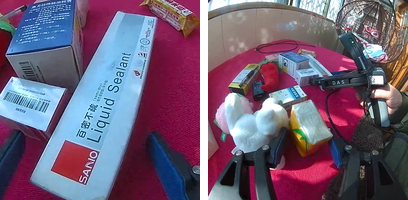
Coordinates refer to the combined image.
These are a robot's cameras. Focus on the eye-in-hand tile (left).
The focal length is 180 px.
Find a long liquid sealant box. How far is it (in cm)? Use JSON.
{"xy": [102, 107], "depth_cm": 10.7}
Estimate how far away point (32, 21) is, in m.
0.140
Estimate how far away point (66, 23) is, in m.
0.130
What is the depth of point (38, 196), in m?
0.104
